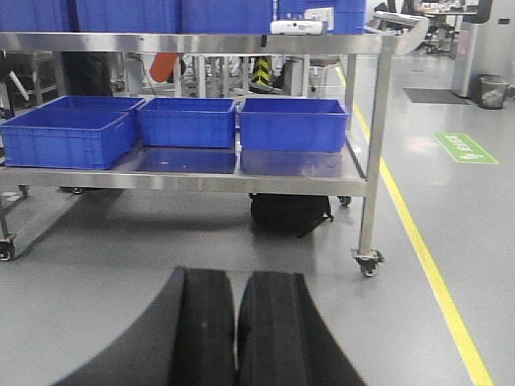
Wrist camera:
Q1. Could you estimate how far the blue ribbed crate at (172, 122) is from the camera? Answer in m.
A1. Approximately 2.048 m.

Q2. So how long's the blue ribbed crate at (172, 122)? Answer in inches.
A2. Approximately 15.8 in.

